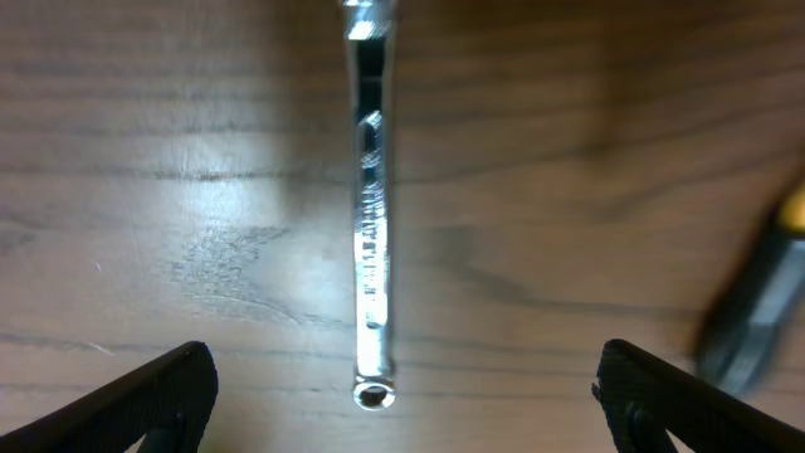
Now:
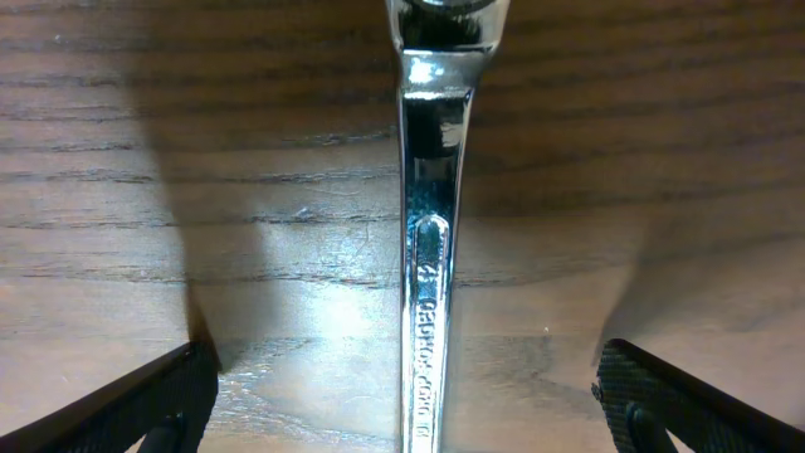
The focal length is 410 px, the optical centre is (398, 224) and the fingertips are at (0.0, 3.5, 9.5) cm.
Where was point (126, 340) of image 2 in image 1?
[152, 230]
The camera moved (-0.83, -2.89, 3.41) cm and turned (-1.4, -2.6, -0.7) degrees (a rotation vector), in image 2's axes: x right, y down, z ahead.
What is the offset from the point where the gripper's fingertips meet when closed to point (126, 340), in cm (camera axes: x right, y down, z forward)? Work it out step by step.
Match in image 1: (152, 230)
Lens distortion: small
Without the rotation = (152, 230) rotated by (1.4, 2.6, 0.7) degrees = (177, 217)
Parallax in y = 217 - 340 = -123 px
Pixels from centre = 217 - 224 = -7 px
Depth = (focal length · move down - pixels from centre · move ahead) / parallax = (410 · (-2.89) - (-7) · 3.41) / (-123) = (-1184.9 - (-23.87)) / (-123) = -1161.03 / (-123) = 9.4 cm
Right of the camera = (x - centre x) · depth / focal length = (126 - 398) · 9.4 / 410 = -6.2 cm
Down from the camera = (y - centre y) · depth / focal length = (340 - 224) · 9.4 / 410 = 2.7 cm
From the fingertips = (right, down, depth) - fingertips = (-6.2, 2.7, 9.4) - (0.0, 3.5, 9.5) = (-6.2, -0.8, -0.1) cm
Between the fingers? no
